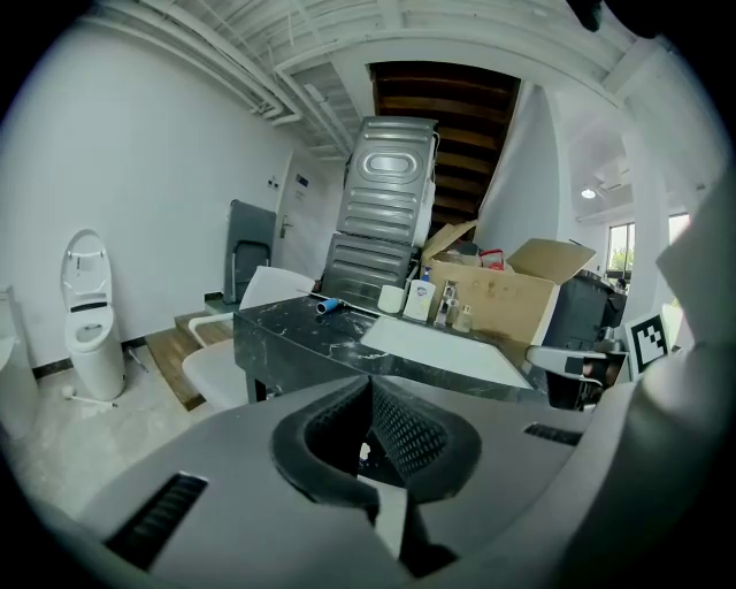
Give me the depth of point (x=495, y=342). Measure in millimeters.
About 591 millimeters.
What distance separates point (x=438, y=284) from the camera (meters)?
About 0.689 meters.
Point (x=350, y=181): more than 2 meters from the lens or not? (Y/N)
N.
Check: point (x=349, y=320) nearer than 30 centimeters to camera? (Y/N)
N.
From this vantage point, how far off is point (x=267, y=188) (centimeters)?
About 189.1 centimeters.
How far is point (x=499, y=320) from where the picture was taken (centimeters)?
About 62.8 centimeters.
